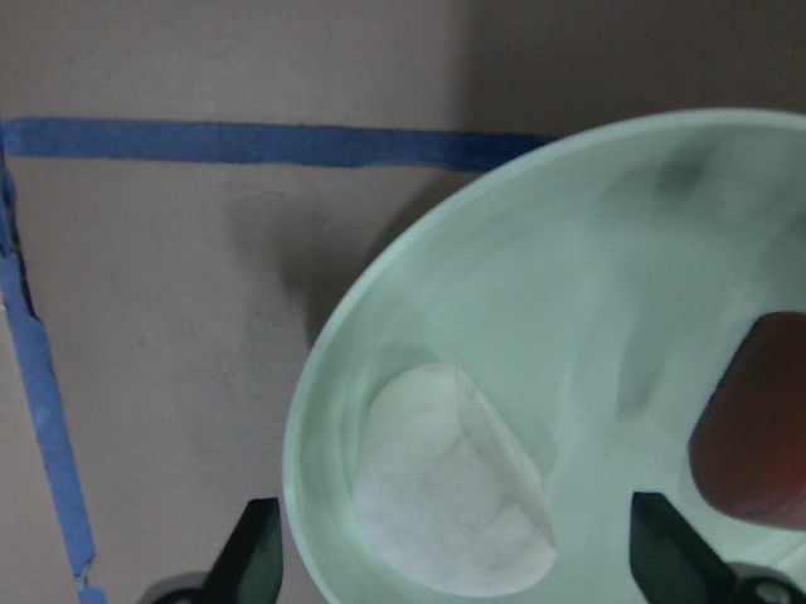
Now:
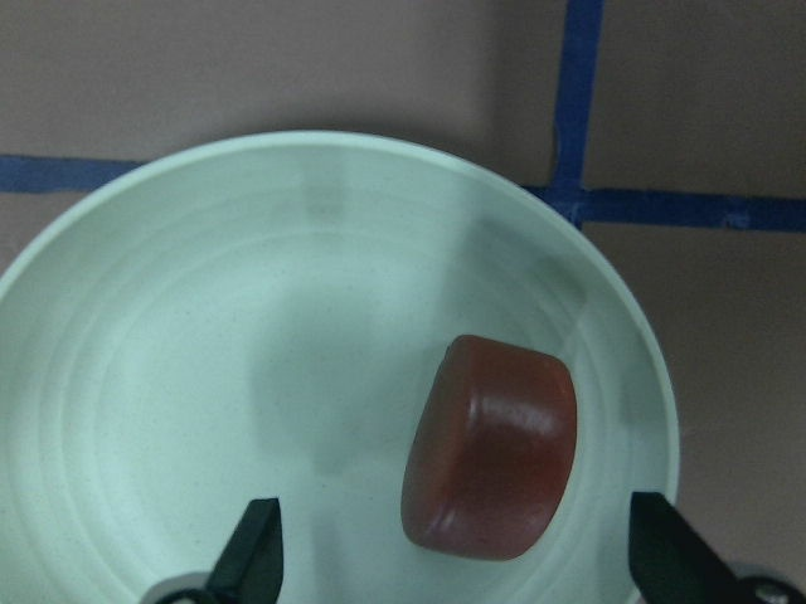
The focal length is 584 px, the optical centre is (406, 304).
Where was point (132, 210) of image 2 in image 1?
[518, 187]
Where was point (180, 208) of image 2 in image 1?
[555, 182]
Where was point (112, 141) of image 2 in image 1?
[452, 96]
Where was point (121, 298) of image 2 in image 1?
[450, 274]
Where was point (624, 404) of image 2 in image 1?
out of view
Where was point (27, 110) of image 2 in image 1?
[362, 56]
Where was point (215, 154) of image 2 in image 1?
[644, 128]
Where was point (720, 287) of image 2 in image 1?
out of view
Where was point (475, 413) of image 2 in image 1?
out of view
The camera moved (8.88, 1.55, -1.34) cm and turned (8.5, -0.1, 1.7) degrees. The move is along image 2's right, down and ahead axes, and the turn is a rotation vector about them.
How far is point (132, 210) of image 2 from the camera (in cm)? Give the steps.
In image 1: (518, 187)
Lens distortion: small
With the camera's turn undone = (518, 187) rotated by (-8.5, 0.1, -1.7) degrees = (515, 272)
Parallax in x = 515 - 132 = 383 px
Pixels from centre = 515 - 406 = 109 px
Depth = (focal length × move right - pixels from centre × move ahead) / parallax = (584 × 8.88 - 109 × (-1.34)) / 383 = (5185.92 - (-146.06)) / 383 = 5331.98 / 383 = 13.9 cm
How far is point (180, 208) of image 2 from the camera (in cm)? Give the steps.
In image 1: (555, 182)
Lens distortion: small
With the camera's turn undone = (555, 182) rotated by (-8.5, 0.1, -1.7) degrees = (551, 266)
Parallax in x = 551 - 180 = 371 px
Pixels from centre = 551 - 406 = 145 px
Depth = (focal length × move right - pixels from centre × move ahead) / parallax = (584 × 8.88 - 145 × (-1.34)) / 371 = (5185.92 - (-194.3)) / 371 = 5380.22 / 371 = 14.5 cm
